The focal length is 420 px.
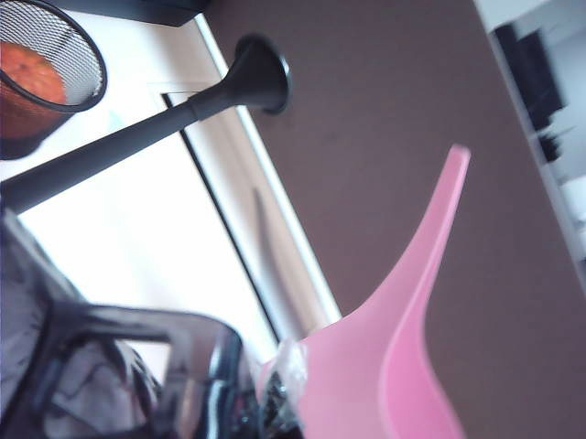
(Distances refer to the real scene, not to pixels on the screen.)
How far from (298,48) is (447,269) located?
34.5cm

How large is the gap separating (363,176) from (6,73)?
1.305ft

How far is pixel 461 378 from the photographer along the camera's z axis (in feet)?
1.861

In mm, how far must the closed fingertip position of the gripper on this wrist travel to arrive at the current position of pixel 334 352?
313

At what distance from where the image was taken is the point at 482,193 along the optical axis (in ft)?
1.594

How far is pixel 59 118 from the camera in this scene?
32.3 cm

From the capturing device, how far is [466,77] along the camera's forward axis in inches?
18.05

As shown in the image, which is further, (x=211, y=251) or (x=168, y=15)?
(x=168, y=15)

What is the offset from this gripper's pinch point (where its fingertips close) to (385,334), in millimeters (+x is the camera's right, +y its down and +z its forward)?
(84, 63, 262)

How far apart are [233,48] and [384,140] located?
259 millimetres

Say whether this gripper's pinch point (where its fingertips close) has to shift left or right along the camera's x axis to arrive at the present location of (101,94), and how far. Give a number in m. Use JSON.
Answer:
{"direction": "left", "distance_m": 0.144}

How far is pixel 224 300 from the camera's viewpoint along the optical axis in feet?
1.603

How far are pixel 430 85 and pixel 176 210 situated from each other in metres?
0.325

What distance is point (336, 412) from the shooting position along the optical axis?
376mm

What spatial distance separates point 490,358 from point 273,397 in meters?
0.539

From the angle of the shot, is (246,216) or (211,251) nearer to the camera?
(211,251)

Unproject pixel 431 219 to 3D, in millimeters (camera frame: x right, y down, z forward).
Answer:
(117, 2, 365)

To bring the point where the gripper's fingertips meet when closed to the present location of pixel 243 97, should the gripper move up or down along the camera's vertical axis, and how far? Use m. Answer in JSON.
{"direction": "up", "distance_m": 0.118}

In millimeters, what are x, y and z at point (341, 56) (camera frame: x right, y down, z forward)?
(53, -203, 522)

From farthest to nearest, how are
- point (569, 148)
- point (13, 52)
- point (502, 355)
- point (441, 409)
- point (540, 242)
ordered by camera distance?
1. point (569, 148)
2. point (502, 355)
3. point (540, 242)
4. point (441, 409)
5. point (13, 52)

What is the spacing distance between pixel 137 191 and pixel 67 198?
0.248 ft

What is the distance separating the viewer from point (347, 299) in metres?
0.630

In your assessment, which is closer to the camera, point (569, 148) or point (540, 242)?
point (540, 242)

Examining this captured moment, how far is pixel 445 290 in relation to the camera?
1.779ft

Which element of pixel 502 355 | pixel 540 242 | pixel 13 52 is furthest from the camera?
pixel 502 355

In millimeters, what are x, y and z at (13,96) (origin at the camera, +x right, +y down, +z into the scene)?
(-200, -85, 292)

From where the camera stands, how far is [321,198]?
0.603 metres
